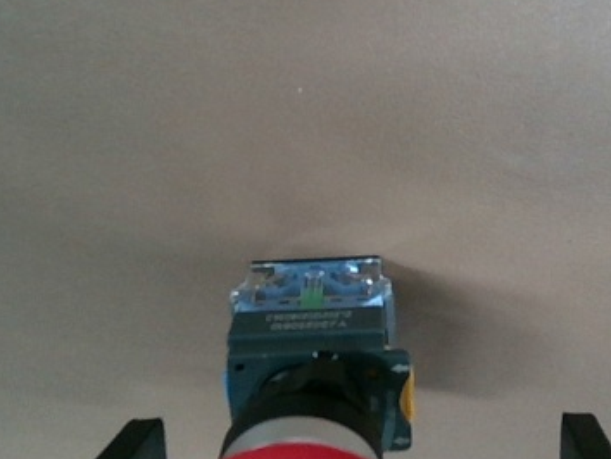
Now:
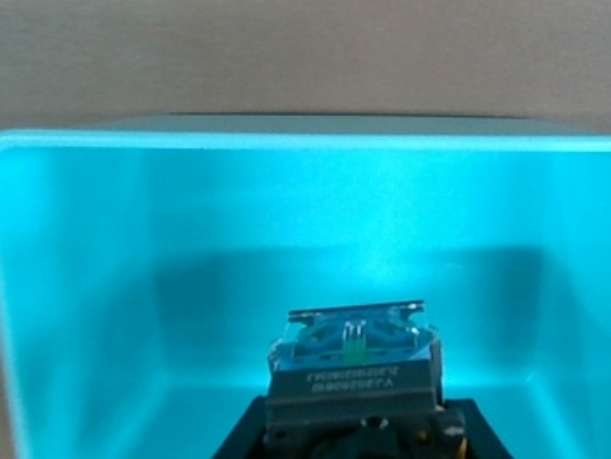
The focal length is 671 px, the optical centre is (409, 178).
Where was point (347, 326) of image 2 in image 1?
moved
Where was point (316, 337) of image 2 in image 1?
moved
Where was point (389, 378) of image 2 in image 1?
moved
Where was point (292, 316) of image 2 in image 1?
moved
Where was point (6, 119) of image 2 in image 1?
out of view
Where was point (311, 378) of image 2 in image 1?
moved
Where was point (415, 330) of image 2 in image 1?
moved
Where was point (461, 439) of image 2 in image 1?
on the gripper
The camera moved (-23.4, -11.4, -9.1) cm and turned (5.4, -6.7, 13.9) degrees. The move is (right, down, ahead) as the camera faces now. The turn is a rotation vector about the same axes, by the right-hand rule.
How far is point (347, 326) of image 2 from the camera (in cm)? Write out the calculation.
Same point in image 1: it moved, so can't triangulate
Estimated depth ≈ 15.2 cm
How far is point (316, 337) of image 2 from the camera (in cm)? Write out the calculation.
Same point in image 1: it moved, so can't triangulate
Estimated depth ≈ 14.9 cm
